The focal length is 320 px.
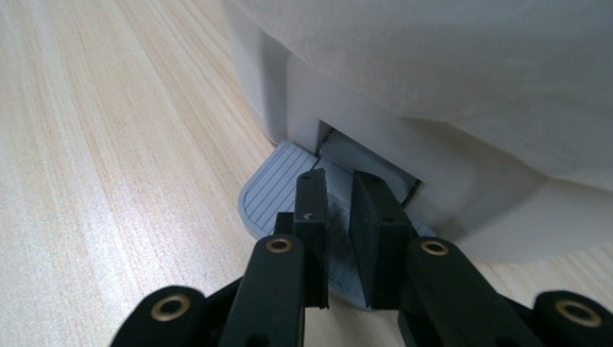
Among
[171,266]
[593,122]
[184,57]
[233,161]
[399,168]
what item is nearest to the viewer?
[593,122]

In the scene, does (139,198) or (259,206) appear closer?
(259,206)

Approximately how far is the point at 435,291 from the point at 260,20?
5.8 cm

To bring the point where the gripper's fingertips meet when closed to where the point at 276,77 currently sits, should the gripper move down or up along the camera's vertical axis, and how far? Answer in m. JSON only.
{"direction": "up", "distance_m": 0.036}

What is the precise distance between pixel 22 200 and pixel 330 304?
0.400ft

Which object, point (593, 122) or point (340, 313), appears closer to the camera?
point (593, 122)

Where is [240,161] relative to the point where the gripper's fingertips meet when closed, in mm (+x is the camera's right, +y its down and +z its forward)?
(-37, -12, 22)

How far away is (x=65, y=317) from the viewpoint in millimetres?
102

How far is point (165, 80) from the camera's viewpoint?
0.152m

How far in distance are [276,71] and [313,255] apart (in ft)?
0.176

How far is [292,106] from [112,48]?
0.117 meters

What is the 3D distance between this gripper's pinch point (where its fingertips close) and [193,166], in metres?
0.060

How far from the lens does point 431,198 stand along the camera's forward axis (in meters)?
0.085

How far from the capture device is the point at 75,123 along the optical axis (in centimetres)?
13.7

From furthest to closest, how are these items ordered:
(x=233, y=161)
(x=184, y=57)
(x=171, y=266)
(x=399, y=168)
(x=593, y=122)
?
(x=184, y=57) > (x=233, y=161) > (x=171, y=266) > (x=399, y=168) > (x=593, y=122)

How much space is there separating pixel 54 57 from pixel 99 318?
5.12 inches

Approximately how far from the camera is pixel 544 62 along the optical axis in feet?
0.111

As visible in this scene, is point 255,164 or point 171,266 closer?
point 171,266

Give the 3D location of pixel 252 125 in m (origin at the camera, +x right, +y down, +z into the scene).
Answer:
(-0.024, -0.022, 0.143)

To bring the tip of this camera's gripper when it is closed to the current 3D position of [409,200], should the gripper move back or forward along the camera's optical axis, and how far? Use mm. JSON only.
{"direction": "back", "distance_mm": 19}

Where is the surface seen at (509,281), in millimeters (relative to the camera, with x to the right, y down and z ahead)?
(78, 41, 119)

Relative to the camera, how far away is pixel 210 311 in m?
0.058

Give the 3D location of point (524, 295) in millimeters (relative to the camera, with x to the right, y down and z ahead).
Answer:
(81, 45, 116)

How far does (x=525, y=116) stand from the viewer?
0.041m

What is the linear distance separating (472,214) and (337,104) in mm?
42

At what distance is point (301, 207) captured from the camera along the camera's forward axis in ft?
0.250

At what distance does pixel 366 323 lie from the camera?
106 mm
